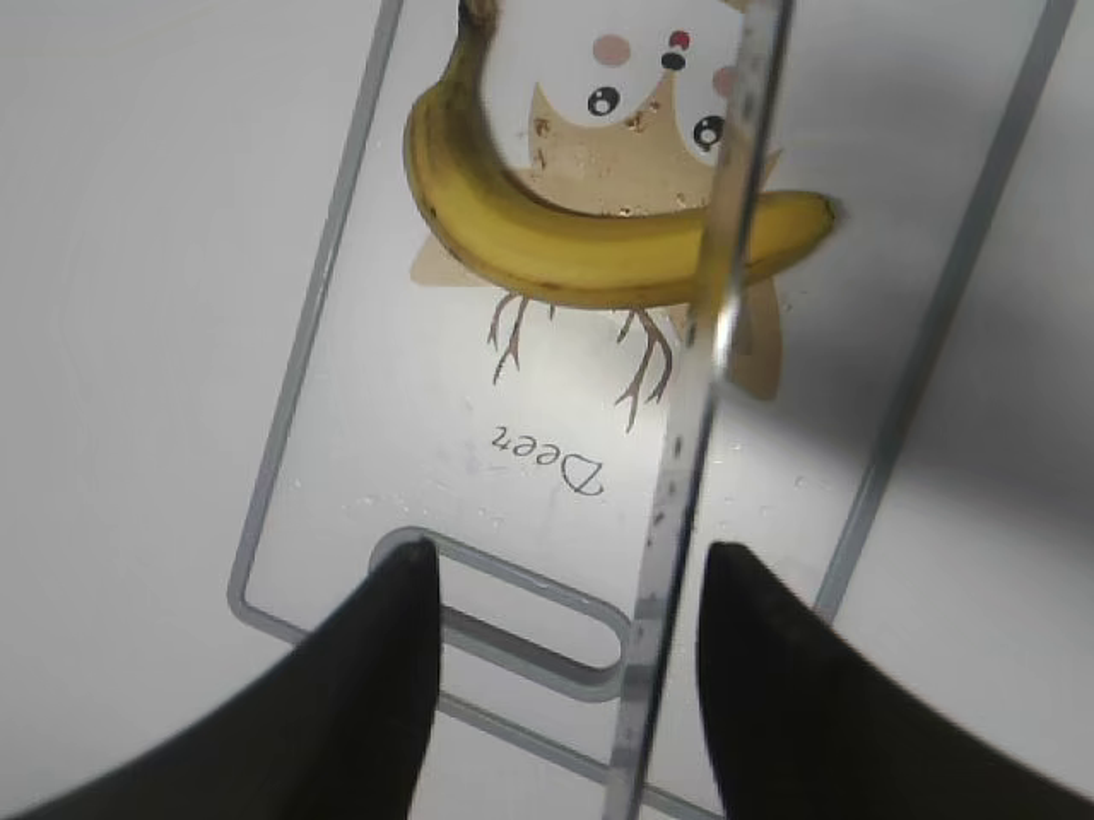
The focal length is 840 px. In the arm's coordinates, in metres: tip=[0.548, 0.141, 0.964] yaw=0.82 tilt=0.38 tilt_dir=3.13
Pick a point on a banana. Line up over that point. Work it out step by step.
Banana: pixel (552, 255)
Going straight down, the gripper lands at: (693, 433)
Offset right in the picture ≈ -0.045 m
Offset up in the picture ≈ 0.061 m
Picture right, in the arm's axes = (cos(yaw), sin(yaw)) = (cos(0.82), sin(0.82)) = (0.682, 0.731)
Picture up, in the arm's axes = (-sin(yaw), cos(yaw)) = (-0.731, 0.682)
Move = offset right × picture right + offset up × picture up = -0.045 × (0.682, 0.731) + 0.061 × (-0.731, 0.682) = (-0.075, 0.009) m
Goal = tip + move = (0.548, 0.141) + (-0.075, 0.009) = (0.473, 0.150) m
Distance to move = √((-0.075)² + 0.009²) = 0.076 m
Lined up to begin with (within 0.02 m)? 0.076 ≥ 0.02, so no
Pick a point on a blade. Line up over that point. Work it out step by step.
Blade: pixel (621, 790)
Going straight down, the gripper lands at: (693, 433)
Offset right in the picture ≈ -0.025 m
Offset up in the picture ≈ -0.143 m
Picture right, in the arm's axes = (cos(yaw), sin(yaw)) = (cos(0.82), sin(0.82)) = (0.682, 0.731)
Picture up, in the arm's axes = (-sin(yaw), cos(yaw)) = (-0.731, 0.682)
Move = offset right × picture right + offset up × picture up = -0.025 × (0.682, 0.731) + (-0.143) × (-0.731, 0.682) = (0.087, -0.116) m
Goal = tip + move = (0.548, 0.141) + (0.087, -0.116) = (0.635, 0.025) m
Distance to move = √(0.087² + (-0.116)²) = 0.145 m
Lined up to begin with (within 0.02 m)? 0.145 ≥ 0.02, so no
